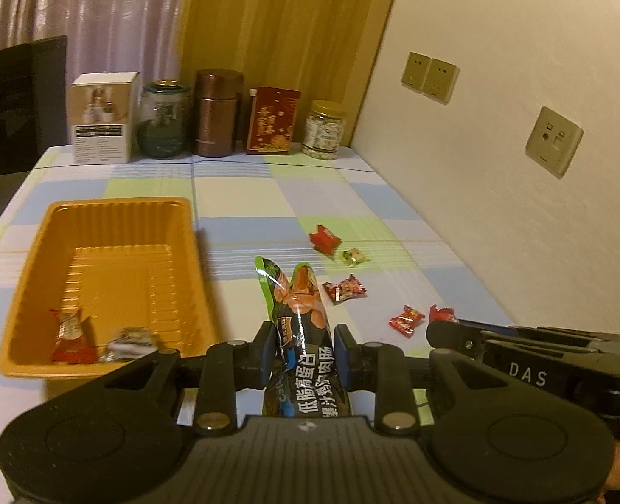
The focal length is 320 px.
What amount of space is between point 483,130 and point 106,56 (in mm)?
1589

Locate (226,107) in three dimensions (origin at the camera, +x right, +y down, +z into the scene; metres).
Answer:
(-0.182, -0.318, 0.630)

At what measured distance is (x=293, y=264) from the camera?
46.2cm

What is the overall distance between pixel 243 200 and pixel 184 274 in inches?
10.24

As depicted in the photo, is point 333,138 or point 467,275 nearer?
point 467,275

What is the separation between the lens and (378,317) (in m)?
0.414

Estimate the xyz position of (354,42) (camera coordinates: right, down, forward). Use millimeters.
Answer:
(121, -558, 707)

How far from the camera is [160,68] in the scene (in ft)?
4.021

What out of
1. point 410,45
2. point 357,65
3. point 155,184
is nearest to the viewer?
point 155,184

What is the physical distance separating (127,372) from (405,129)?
2.495 feet

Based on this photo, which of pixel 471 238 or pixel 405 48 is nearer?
pixel 471 238

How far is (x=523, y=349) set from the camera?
0.393ft

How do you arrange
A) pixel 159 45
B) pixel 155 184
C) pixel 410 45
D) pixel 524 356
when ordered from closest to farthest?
pixel 524 356 → pixel 155 184 → pixel 410 45 → pixel 159 45

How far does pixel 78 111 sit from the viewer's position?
18.37 inches

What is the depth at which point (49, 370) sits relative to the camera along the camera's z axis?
0.594 ft

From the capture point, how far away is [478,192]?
0.531 metres

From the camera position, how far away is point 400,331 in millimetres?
398

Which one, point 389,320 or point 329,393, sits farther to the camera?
point 389,320

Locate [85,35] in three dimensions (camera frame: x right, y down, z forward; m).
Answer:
(-1.048, -1.020, 0.936)

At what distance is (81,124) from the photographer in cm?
48.5

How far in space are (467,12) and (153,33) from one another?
1337 mm

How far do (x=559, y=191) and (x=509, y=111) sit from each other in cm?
16.9

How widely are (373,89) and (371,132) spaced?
0.417 feet
